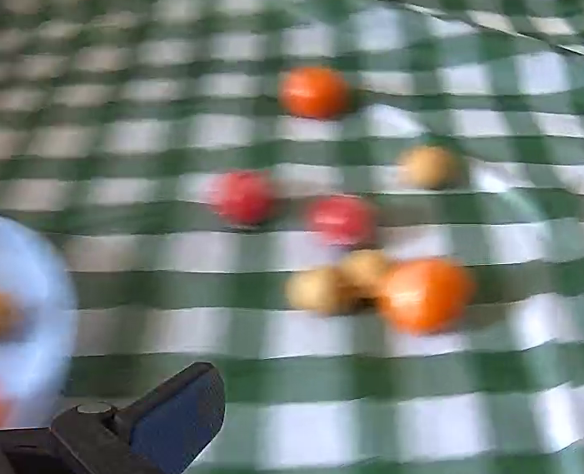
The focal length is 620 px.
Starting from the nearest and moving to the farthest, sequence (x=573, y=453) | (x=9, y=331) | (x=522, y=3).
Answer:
(x=573, y=453), (x=9, y=331), (x=522, y=3)

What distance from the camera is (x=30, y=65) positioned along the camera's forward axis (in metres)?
0.503

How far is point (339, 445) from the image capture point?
243mm

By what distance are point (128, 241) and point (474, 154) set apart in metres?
0.217

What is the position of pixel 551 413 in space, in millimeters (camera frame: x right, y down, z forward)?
(108, 77, 243)

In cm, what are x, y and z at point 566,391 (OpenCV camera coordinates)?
(11.9, 7.0, 25.0)

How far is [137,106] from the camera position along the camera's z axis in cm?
44.4

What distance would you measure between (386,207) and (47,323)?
7.64 inches

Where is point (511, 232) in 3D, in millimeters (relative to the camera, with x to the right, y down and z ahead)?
(121, -3, 329)

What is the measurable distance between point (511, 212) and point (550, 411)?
0.435 feet

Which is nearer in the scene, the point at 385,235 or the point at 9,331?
the point at 9,331

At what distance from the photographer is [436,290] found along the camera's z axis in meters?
0.274

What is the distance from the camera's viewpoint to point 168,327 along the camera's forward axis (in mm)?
297

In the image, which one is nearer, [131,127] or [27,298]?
[27,298]

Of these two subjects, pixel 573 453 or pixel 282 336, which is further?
pixel 282 336

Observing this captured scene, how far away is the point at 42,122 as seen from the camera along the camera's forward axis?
0.438 meters

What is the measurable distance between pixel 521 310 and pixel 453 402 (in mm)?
67

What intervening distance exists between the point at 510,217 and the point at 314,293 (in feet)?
0.415

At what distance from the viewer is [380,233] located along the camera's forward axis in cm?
33.6

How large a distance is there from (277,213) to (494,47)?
0.221 metres

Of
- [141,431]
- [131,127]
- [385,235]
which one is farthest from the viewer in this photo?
[131,127]

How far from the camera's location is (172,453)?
10.7 centimetres

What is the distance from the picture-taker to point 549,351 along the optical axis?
10.54 inches
